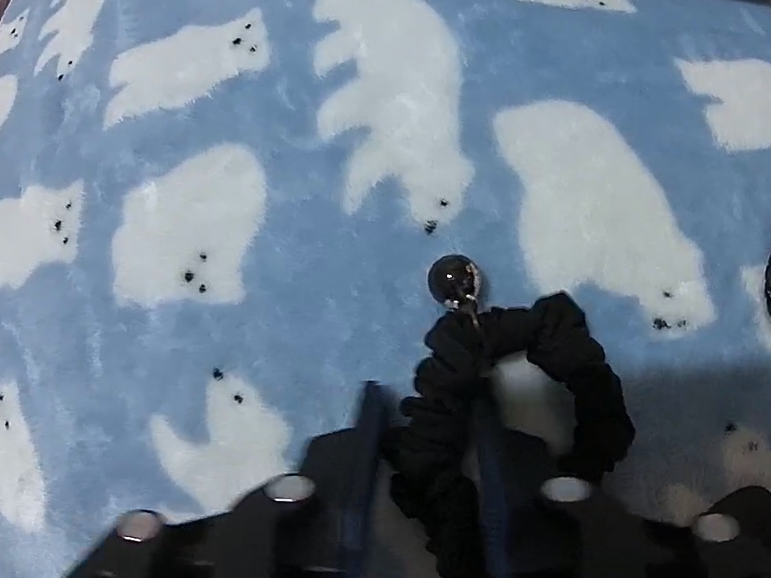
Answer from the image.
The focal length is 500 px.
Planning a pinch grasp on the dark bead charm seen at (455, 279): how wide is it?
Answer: 1.4 centimeters
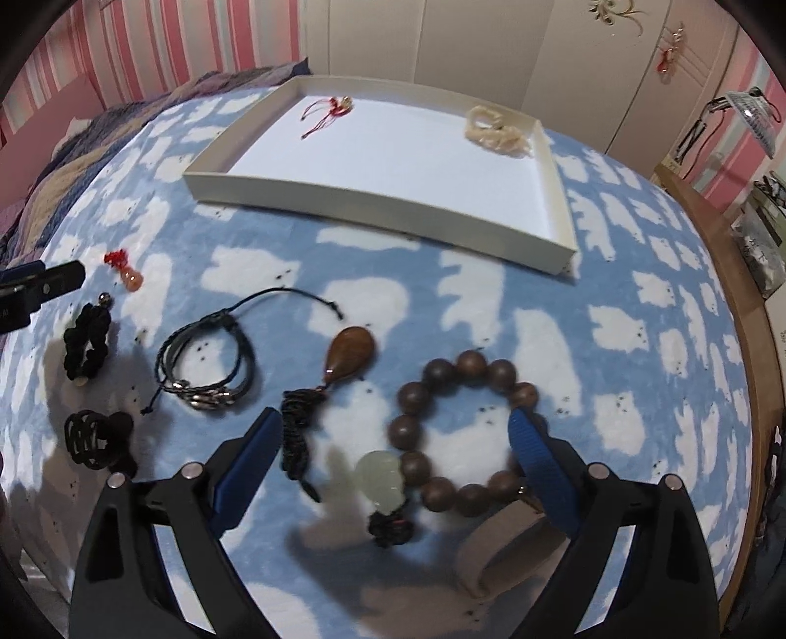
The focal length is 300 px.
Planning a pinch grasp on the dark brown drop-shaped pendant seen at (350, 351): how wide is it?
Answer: 3.1 centimeters
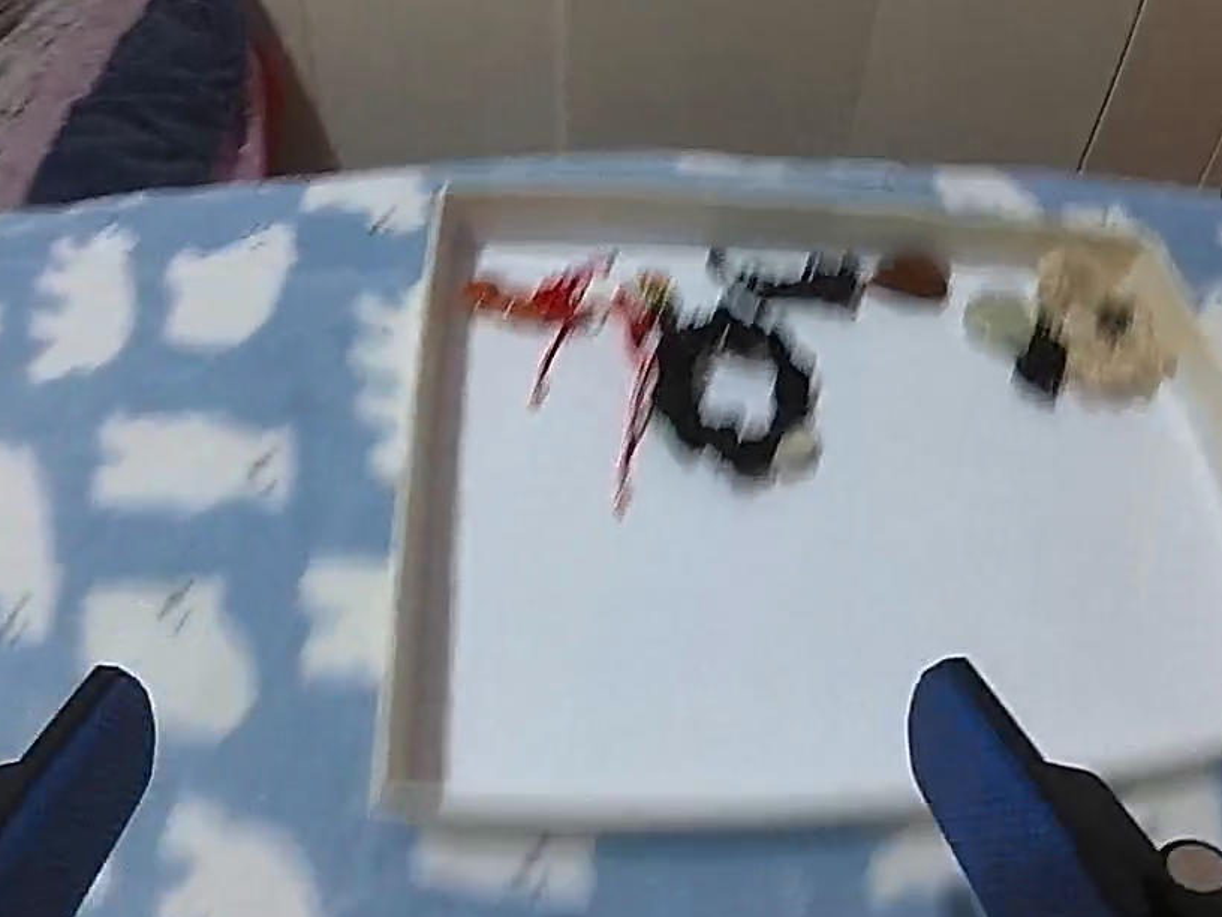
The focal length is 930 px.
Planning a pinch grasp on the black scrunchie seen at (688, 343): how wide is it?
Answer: 5.7 centimeters
